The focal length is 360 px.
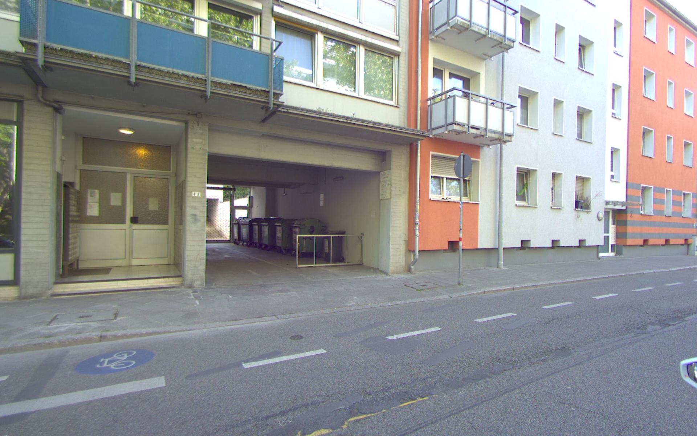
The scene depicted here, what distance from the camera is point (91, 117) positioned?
23.9 feet

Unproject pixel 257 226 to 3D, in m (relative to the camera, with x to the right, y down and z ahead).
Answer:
(-4.51, 0.26, 17.15)

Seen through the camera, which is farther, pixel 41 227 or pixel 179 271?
pixel 179 271

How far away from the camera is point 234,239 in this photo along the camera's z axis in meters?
20.0

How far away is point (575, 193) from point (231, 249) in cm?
1453

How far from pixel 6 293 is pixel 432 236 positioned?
9496 millimetres

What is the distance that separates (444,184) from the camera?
37.7ft

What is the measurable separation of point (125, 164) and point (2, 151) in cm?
310

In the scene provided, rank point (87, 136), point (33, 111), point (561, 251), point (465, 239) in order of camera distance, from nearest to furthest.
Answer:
point (33, 111) < point (87, 136) < point (465, 239) < point (561, 251)

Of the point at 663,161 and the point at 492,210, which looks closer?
the point at 492,210

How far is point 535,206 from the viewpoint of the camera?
13284mm

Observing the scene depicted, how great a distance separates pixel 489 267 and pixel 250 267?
23.9 feet

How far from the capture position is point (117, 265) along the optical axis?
29.2ft

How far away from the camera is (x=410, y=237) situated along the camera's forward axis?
10.2 meters

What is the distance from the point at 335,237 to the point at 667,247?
19512 mm

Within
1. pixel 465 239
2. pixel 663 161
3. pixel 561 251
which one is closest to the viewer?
pixel 465 239

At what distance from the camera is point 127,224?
8.98 metres

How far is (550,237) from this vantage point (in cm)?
1422

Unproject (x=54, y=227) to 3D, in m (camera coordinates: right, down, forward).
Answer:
(-5.62, 0.12, 6.78)

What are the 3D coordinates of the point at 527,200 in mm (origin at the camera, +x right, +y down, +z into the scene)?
(6623, -733, 13409)

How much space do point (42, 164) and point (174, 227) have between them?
3573 millimetres

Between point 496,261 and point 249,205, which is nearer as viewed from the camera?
point 496,261

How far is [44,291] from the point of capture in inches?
246
